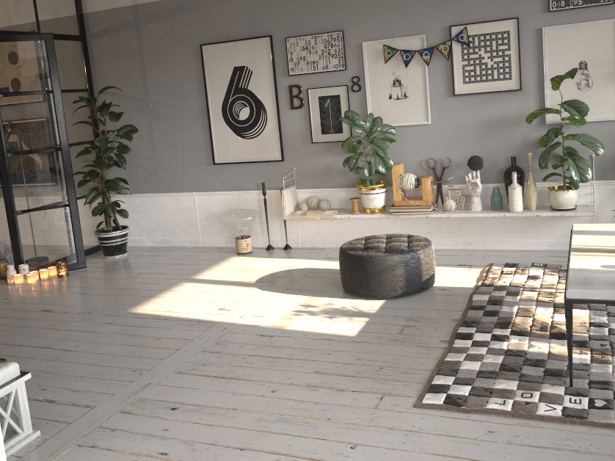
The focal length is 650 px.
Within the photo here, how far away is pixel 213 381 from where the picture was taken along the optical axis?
144 inches

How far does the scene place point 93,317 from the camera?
4.99m

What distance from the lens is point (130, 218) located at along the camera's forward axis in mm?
7400

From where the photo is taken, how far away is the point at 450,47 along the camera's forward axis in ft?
18.3

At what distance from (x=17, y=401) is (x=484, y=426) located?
2.17 meters

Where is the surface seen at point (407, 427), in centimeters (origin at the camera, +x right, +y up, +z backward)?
(45, -88, -298)

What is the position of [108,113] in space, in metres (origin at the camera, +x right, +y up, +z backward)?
(-2.07, 1.22, -6.72)

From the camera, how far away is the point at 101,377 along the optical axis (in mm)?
3861

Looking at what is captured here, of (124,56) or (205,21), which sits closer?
(205,21)

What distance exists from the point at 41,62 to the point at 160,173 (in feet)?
5.48

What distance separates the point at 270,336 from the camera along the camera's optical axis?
425cm

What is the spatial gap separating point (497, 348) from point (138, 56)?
499 cm

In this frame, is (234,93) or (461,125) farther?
(234,93)

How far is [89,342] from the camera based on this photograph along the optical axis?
4462 millimetres

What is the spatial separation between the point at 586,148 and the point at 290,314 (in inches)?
112

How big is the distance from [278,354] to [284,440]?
1.00m

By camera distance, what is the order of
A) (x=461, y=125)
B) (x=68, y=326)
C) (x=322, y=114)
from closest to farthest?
(x=68, y=326) → (x=461, y=125) → (x=322, y=114)

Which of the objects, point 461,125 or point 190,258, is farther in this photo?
point 190,258

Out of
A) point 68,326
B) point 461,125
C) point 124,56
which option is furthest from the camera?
point 124,56

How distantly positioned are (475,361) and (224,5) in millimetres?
4430

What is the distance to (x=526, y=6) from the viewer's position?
208 inches

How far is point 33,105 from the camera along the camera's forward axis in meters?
6.13

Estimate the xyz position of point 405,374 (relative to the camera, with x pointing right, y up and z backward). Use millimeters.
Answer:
(523, -767, -3516)
